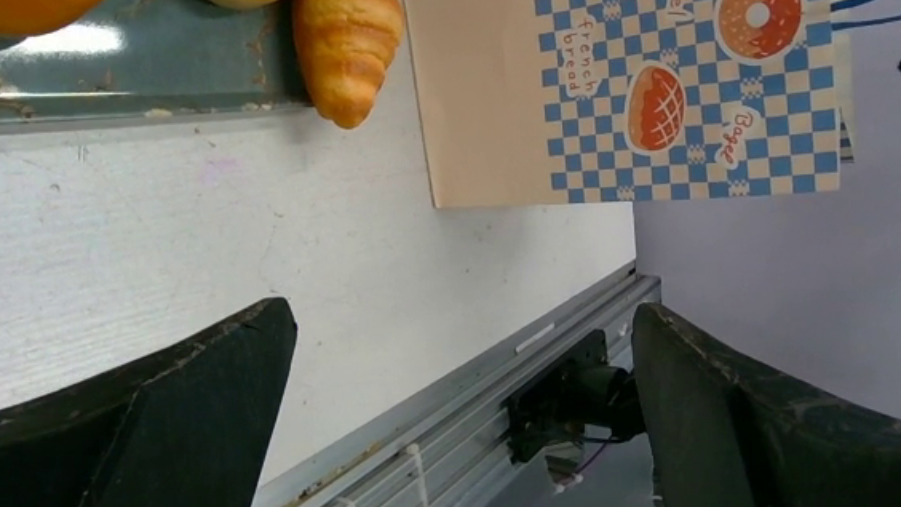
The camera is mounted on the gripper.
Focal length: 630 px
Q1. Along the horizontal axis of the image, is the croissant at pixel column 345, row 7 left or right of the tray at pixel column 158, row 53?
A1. right

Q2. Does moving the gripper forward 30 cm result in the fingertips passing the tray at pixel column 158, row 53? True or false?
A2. True

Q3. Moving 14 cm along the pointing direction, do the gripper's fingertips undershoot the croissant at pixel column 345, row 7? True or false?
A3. True

